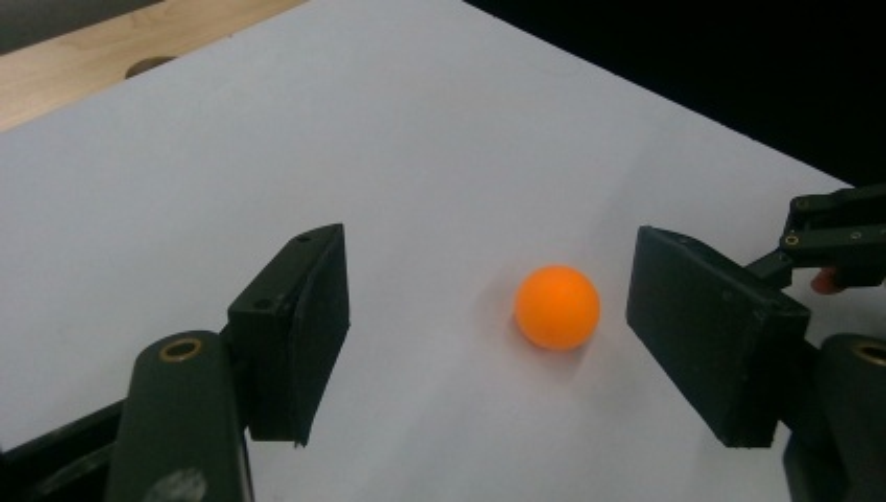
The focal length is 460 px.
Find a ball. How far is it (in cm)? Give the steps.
Position in the image: (558, 308)
Edge pixels: (555, 266), (555, 350)
Size in pixels = 350 − 266 = 84 px
Physical size ≈ 3.8 cm
Distance from the camera = focal length × physical size ÷ size in pixels = 460 × 3.8 ÷ 84 = 20.8 cm
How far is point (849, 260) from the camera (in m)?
0.20
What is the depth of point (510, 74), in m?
0.37
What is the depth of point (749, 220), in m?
0.31
